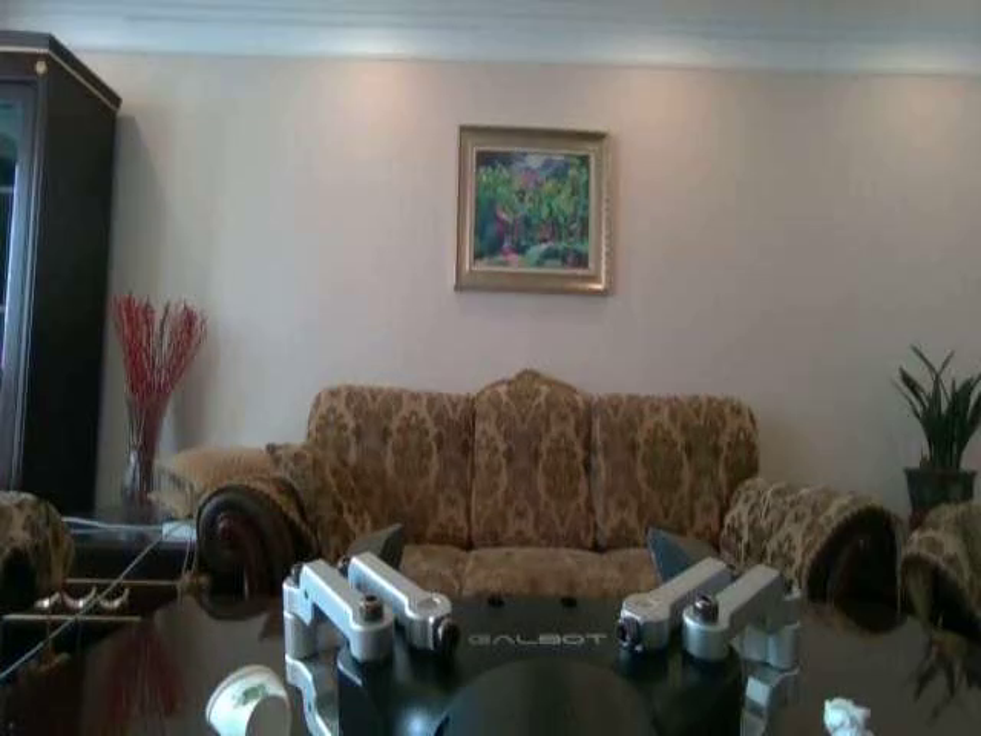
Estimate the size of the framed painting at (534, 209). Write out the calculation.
Actual size ≈ 78.1 cm
Edge pixels: (459, 208), (607, 211)
Size in pixels = √((607 − 459)² + (211 − 208)²) = 148 px
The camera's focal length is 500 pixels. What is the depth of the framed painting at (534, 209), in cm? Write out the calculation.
Distance = focal length × actual size ÷ size in pixels = 500 × 78.1 ÷ 148 = 263.9 cm
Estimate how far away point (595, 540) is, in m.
2.113
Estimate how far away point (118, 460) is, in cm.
249.4
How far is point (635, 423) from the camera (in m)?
2.228
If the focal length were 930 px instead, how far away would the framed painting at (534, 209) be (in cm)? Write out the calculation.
Distance = focal length × actual size ÷ size in pixels = 930 × 78.1 ÷ 148 = 490.8 cm
